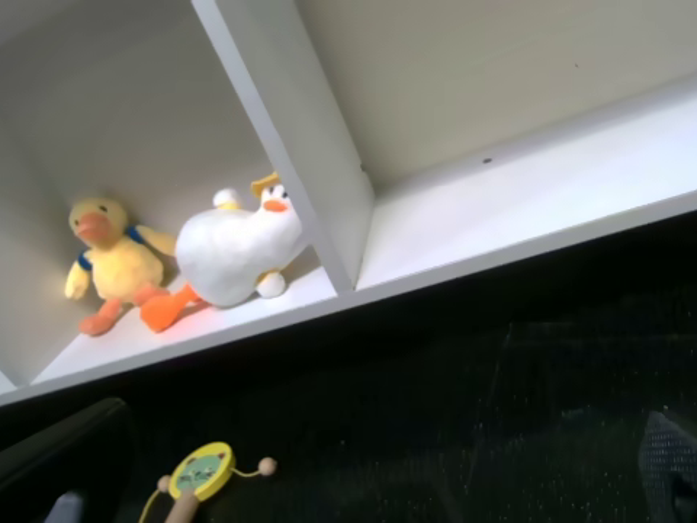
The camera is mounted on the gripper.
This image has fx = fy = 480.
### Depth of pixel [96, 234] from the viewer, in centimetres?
44.9

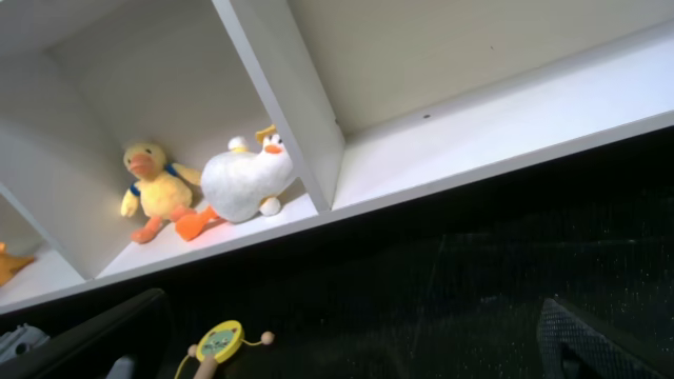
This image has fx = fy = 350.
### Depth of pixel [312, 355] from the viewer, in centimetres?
30.2

